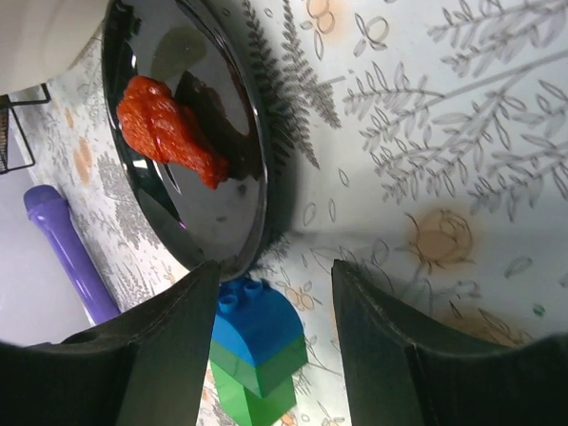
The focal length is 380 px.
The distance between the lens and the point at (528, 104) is 3.4 in.
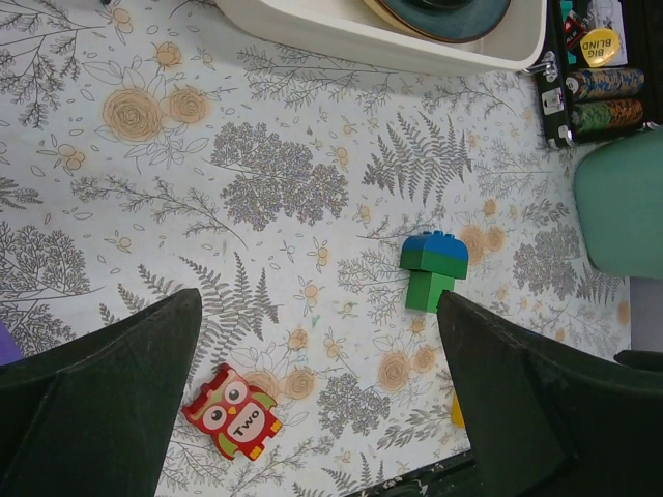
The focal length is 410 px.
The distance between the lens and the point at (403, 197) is 16.5 in.
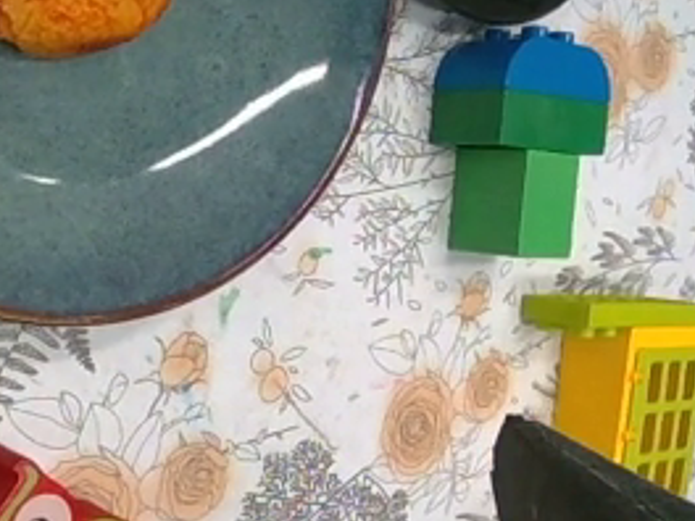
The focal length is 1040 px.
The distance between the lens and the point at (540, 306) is 17.0 in.
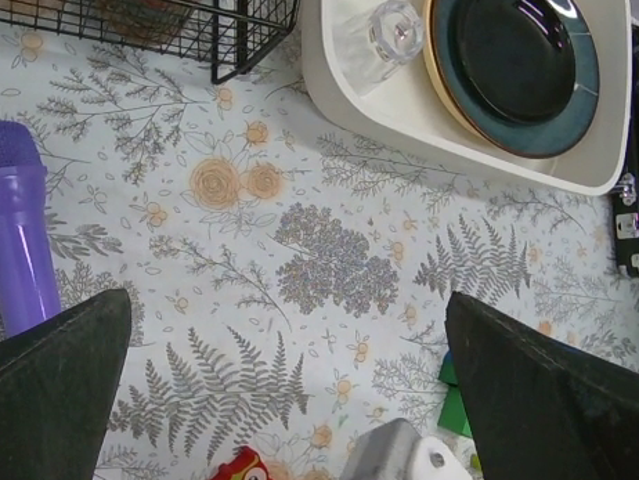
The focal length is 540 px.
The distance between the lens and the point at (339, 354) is 18.0 in.
